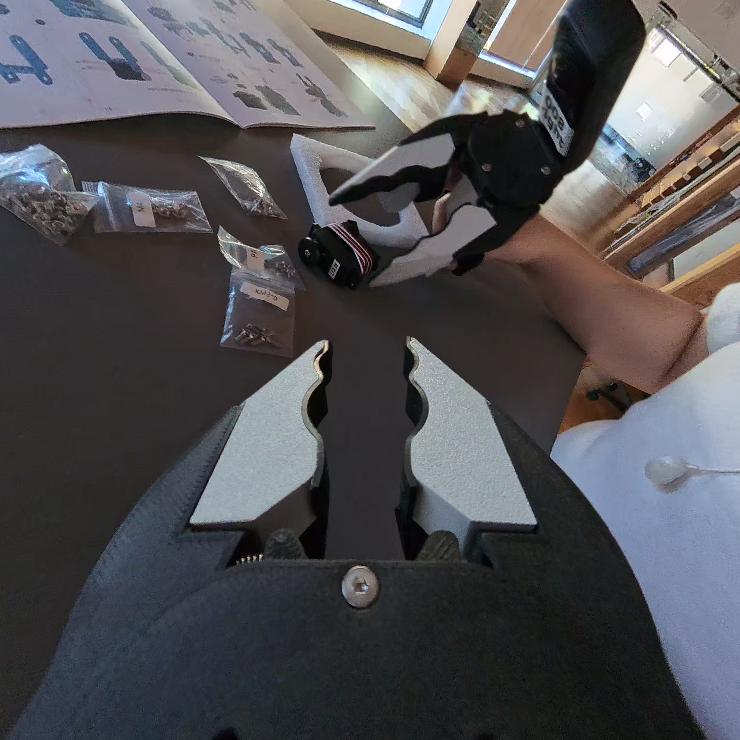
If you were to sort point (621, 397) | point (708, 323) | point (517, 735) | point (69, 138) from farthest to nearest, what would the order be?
point (621, 397), point (708, 323), point (69, 138), point (517, 735)

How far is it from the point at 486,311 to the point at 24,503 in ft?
1.106

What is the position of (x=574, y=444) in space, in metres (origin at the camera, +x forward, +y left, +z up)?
(0.261, -0.171, -0.063)

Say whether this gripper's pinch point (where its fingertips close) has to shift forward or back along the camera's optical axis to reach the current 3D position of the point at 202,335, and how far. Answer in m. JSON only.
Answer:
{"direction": "forward", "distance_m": 0.020}

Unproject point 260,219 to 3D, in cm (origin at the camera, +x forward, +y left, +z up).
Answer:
(23.6, 8.3, 11.5)

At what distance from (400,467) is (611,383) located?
10.353 ft

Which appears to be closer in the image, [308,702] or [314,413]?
[308,702]

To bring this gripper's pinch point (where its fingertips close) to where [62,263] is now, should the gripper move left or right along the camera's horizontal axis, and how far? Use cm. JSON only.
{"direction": "left", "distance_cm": 15.7}

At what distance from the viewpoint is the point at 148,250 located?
7.20 inches

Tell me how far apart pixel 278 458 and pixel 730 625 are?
20.8 cm

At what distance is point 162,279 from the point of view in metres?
0.178

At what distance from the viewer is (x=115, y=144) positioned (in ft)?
0.683

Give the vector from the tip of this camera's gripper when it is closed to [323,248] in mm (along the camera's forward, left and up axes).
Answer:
(69, 33, 73)

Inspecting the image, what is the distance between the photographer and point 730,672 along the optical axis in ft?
0.427

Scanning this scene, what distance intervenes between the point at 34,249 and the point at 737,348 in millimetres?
444

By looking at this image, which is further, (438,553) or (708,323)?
(708,323)

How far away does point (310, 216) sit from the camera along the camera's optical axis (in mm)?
264

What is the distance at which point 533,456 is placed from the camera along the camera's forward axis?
3.03 inches

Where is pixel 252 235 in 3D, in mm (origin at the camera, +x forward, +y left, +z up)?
(224, 85, 97)

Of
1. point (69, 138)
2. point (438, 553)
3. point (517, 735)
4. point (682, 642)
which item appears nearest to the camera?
point (517, 735)

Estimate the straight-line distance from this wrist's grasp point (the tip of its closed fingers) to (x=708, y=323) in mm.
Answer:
363

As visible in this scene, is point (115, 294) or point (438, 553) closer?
point (438, 553)

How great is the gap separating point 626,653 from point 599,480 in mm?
215

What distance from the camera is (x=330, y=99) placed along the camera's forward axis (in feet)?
1.277

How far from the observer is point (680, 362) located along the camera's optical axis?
32.0 cm

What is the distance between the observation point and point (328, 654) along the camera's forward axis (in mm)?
43
